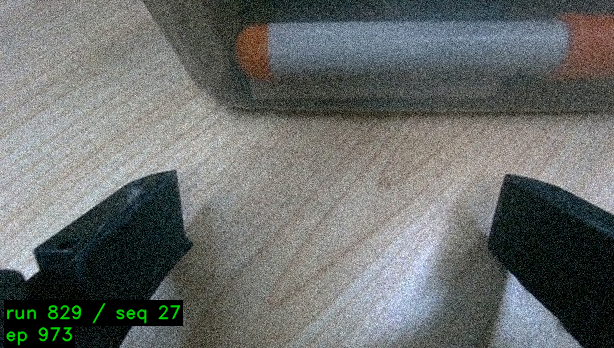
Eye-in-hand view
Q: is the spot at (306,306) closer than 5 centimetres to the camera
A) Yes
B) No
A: B) No
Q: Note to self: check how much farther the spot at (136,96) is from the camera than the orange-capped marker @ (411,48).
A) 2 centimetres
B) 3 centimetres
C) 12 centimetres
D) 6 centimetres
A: B) 3 centimetres
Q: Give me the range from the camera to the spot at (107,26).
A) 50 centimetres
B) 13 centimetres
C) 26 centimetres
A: B) 13 centimetres
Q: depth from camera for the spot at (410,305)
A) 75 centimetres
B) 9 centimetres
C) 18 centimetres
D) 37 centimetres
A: B) 9 centimetres
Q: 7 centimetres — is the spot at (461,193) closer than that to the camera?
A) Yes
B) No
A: B) No
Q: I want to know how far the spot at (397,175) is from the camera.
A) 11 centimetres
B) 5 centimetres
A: A) 11 centimetres
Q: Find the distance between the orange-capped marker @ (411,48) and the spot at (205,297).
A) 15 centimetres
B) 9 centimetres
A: B) 9 centimetres
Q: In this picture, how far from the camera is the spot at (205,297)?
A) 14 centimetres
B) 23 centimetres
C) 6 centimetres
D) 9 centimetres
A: D) 9 centimetres
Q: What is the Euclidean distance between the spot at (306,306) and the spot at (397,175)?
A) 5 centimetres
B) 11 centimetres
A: A) 5 centimetres
